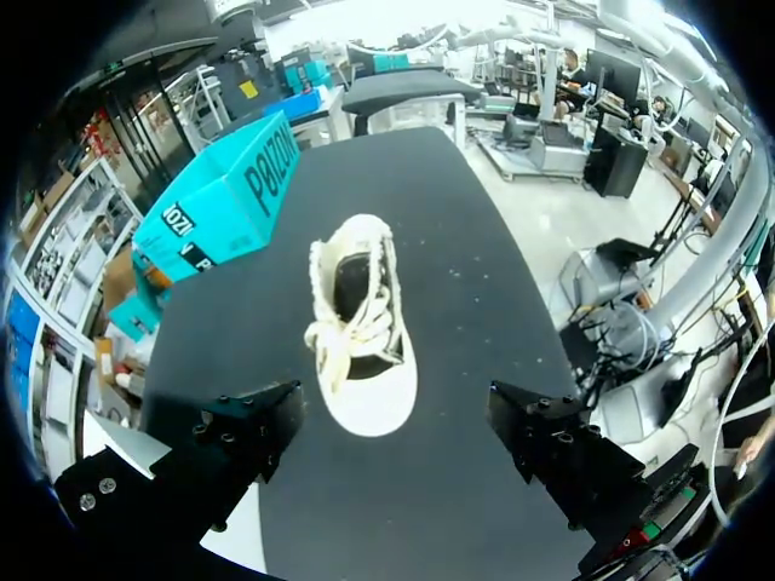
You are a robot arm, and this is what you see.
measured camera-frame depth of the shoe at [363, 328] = 20.6 centimeters.
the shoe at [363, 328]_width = 9.2 centimeters.
